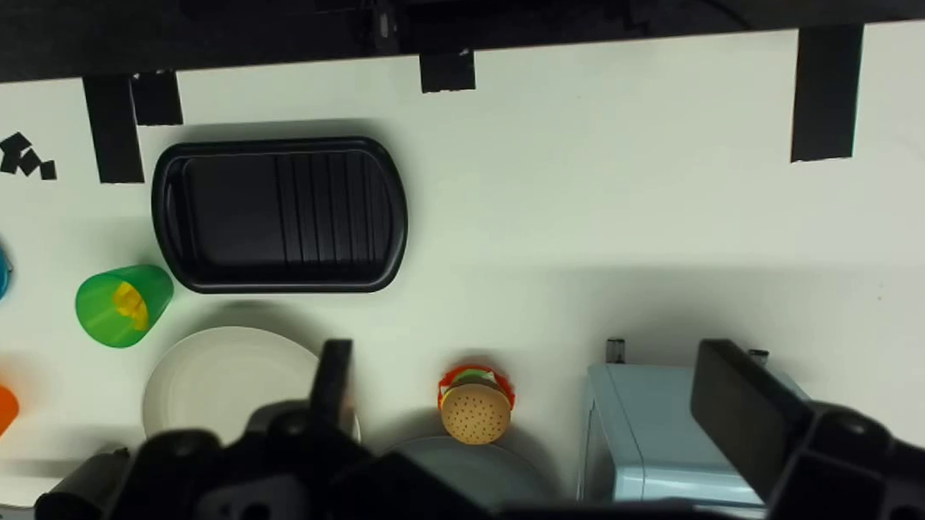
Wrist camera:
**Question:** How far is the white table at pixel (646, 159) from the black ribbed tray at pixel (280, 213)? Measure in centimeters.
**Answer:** 35.5cm

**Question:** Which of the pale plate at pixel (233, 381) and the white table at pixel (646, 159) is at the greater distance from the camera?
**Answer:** the pale plate

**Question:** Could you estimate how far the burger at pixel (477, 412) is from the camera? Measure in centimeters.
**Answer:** 61.9cm

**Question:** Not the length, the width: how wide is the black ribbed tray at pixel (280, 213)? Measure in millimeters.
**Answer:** 152mm

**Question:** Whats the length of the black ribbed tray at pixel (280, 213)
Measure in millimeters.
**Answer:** 256mm

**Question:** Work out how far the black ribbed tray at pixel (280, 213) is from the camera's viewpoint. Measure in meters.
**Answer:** 0.639m

